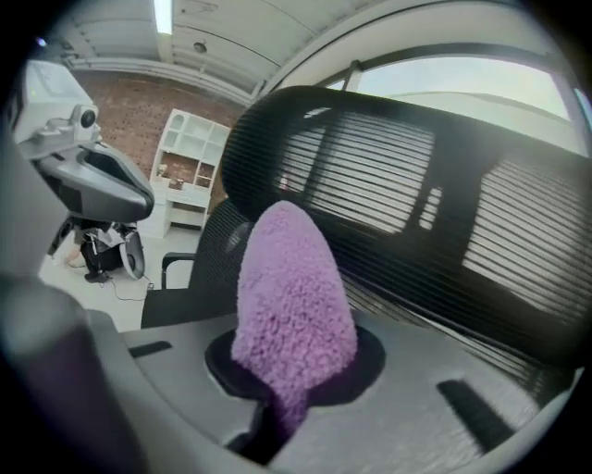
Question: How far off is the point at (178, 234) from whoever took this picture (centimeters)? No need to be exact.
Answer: around 191 centimeters

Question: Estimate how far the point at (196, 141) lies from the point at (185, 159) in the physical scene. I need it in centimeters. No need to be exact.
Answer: around 40 centimeters

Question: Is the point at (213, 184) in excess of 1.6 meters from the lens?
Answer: yes

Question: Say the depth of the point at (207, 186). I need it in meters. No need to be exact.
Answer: around 2.19 meters

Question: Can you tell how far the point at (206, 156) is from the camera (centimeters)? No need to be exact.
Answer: around 193 centimeters

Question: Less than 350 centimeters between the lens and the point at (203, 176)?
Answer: yes

